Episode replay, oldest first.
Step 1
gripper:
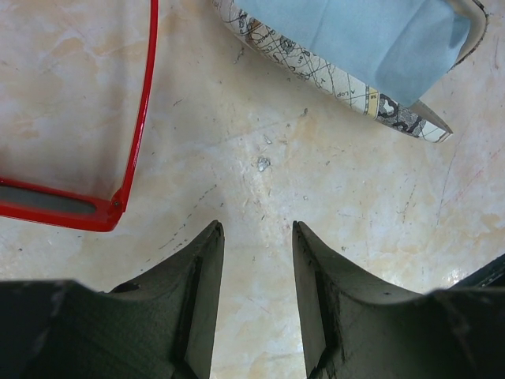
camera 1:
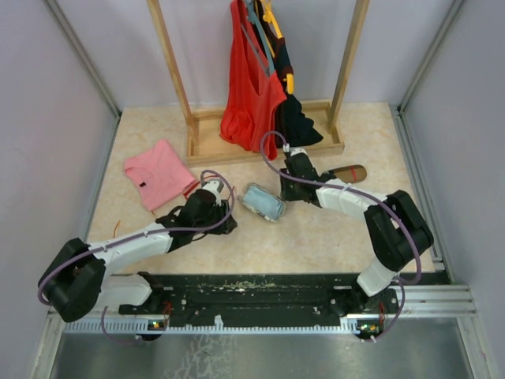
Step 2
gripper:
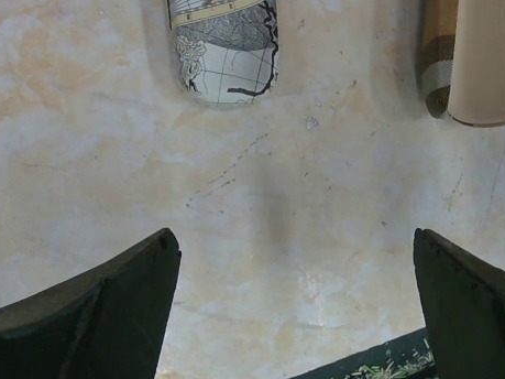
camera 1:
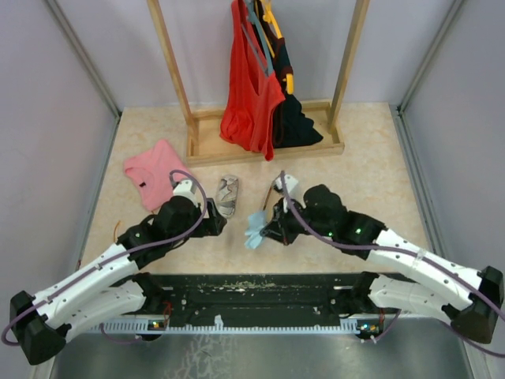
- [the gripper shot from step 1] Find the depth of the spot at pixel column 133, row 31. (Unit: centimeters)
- 15.5 centimeters
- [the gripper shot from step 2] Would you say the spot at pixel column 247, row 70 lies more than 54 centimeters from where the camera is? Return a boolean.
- False
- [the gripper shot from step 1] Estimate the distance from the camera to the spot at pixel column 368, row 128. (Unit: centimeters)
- 22.0 centimeters
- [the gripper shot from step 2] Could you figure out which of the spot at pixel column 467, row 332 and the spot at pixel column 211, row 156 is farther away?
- The spot at pixel column 211, row 156
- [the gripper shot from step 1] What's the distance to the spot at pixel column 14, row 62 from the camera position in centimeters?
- 13.9 centimeters
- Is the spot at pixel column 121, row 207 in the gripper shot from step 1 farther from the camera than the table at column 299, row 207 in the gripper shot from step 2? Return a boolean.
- False
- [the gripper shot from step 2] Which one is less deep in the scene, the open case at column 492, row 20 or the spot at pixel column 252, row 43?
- The spot at pixel column 252, row 43
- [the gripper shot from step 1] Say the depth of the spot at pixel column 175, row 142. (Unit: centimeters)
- 17.0 centimeters
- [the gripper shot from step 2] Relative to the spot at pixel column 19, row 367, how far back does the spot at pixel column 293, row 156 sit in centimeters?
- 21.4 centimeters
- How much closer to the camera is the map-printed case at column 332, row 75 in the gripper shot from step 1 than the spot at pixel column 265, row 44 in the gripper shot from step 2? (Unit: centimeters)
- 9.3 centimeters
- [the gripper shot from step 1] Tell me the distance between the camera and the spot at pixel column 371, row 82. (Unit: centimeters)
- 15.1 centimeters
